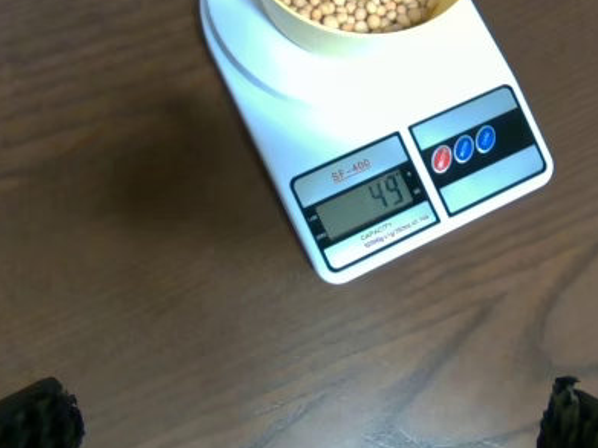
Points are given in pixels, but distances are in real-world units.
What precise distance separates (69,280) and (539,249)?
0.266m

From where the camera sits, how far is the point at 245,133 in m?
0.293

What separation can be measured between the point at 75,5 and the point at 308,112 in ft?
0.521

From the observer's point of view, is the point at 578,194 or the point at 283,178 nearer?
the point at 283,178

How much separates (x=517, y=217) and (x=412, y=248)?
7.3cm

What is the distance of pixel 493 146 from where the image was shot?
0.278 m

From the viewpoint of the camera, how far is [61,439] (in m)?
0.096

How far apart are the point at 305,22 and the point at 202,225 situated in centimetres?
12.2

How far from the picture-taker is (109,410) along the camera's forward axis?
0.258 meters

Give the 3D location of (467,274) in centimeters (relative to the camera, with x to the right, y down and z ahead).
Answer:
(9.7, 2.9, 28.2)

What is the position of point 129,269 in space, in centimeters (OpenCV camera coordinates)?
(-9.2, 2.5, 27.4)

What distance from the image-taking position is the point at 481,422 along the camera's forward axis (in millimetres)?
265

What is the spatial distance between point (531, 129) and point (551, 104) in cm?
4.0

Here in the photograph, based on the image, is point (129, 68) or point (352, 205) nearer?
point (352, 205)

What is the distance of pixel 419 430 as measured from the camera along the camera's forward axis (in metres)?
0.263

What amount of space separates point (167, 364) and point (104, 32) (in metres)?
0.197

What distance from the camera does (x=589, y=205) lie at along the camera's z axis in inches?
11.57

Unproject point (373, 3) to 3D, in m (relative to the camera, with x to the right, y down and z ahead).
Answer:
(0.038, -0.112, 0.254)

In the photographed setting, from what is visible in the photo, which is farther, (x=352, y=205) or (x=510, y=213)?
(x=510, y=213)

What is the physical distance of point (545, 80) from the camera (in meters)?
0.309

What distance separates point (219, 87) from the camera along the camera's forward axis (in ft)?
0.977
